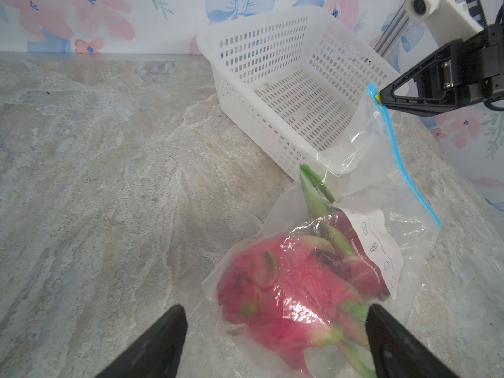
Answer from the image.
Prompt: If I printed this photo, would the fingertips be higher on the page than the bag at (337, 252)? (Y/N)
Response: N

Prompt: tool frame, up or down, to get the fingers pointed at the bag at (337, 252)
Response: Down

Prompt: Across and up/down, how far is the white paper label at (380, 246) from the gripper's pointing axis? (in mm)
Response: Right 109 millimeters, down 63 millimeters

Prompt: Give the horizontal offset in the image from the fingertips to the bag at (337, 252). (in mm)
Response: Right 56 millimeters

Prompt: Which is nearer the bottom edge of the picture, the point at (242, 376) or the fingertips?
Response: The point at (242, 376)

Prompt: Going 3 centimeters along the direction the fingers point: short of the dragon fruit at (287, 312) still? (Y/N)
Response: Y

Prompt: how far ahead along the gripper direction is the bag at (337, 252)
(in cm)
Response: Approx. 9.2 centimeters

